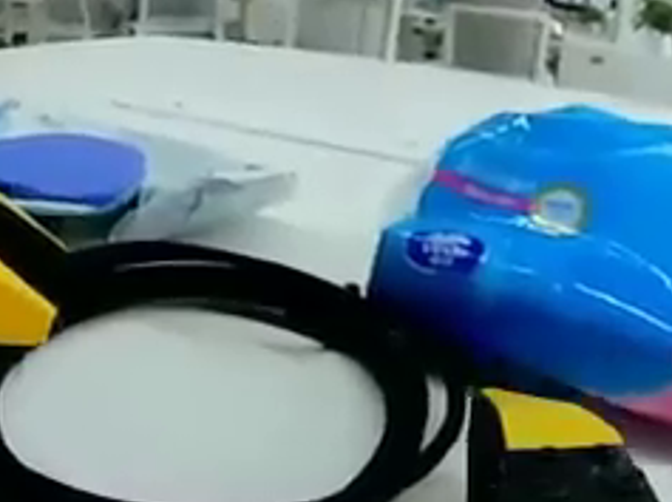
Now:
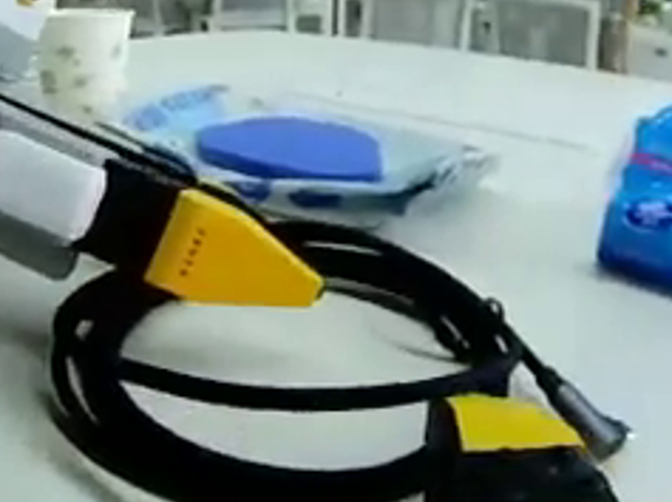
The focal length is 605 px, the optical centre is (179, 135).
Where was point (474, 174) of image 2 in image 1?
[249, 197]
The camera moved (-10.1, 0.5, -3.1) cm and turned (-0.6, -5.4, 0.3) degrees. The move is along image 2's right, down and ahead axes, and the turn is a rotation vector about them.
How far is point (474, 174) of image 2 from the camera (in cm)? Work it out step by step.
In image 1: (249, 197)
Lens distortion: too large to triangulate
Depth by eye ≈ 29.8 cm
